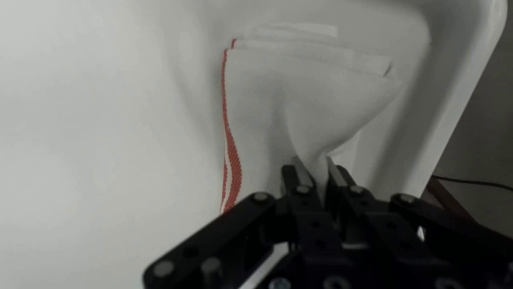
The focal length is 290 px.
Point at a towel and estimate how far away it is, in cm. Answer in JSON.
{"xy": [303, 97], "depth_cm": 14.8}
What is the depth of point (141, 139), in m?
0.23
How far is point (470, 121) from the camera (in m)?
1.00
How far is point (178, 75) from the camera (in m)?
0.21
